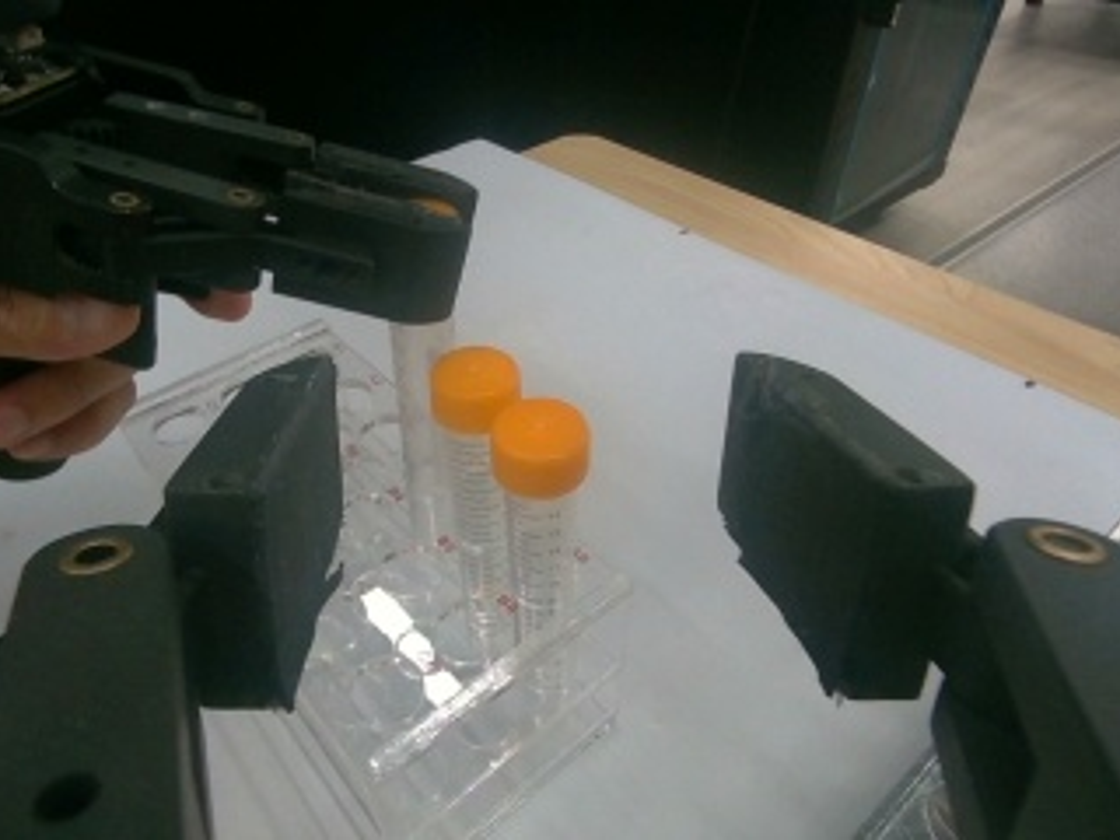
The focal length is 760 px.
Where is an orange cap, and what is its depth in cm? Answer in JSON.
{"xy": [537, 432], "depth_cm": 15.8}
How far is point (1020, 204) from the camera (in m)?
1.917
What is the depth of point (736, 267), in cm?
43.0
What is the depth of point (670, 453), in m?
0.323
